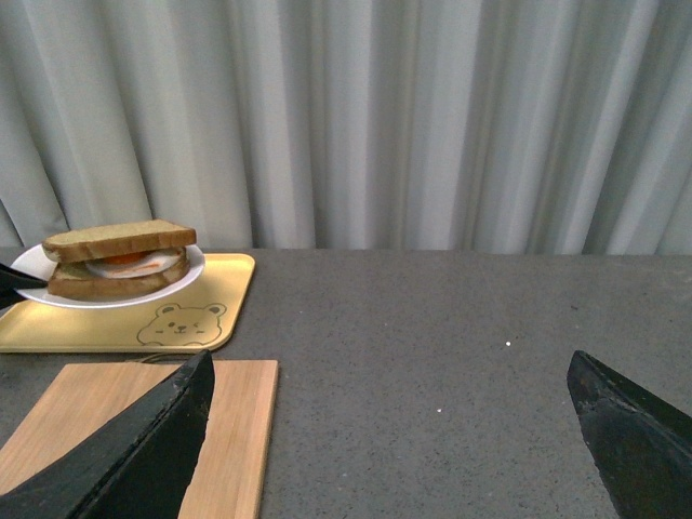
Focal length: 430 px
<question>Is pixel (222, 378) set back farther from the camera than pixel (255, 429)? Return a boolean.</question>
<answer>true</answer>
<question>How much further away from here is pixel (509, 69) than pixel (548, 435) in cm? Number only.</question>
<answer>21.8</answer>
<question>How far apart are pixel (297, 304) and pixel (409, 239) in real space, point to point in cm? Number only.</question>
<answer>26.7</answer>
